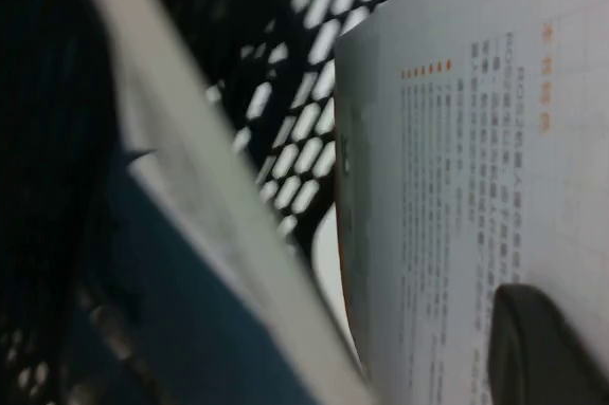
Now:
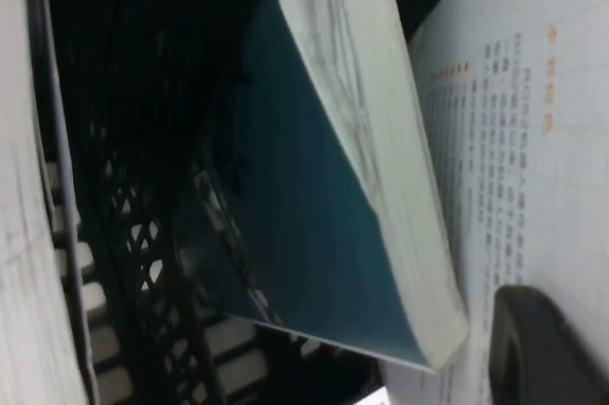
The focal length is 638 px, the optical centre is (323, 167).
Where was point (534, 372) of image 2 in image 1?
on the gripper
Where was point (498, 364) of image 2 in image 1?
on the gripper
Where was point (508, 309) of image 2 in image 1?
on the gripper
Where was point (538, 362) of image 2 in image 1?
on the gripper
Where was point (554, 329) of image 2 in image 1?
on the gripper
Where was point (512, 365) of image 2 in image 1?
on the gripper
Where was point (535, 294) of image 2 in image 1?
on the gripper
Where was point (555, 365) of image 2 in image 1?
on the gripper
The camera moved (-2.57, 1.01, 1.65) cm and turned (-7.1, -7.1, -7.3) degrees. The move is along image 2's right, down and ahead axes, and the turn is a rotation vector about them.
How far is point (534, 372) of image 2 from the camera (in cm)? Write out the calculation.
Match in image 1: it moves with the camera, so can't triangulate
Depth by eye ~ 8.2 cm
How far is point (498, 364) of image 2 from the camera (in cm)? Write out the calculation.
Match in image 1: it moves with the camera, so can't triangulate
Depth by eye ~ 10.7 cm
